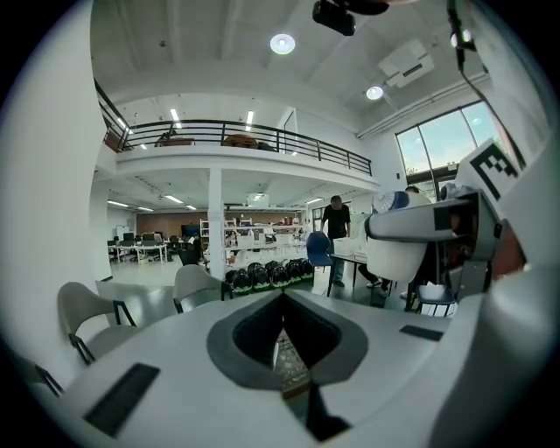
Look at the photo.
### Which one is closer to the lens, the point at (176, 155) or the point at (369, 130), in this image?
point at (176, 155)

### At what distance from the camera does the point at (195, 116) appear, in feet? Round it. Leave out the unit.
13

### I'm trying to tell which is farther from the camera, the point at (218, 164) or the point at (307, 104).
point at (307, 104)

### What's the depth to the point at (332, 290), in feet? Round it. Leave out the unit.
7

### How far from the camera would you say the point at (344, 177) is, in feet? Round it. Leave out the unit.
12

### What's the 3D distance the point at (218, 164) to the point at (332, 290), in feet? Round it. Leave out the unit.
11

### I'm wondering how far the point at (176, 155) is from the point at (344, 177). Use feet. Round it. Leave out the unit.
14

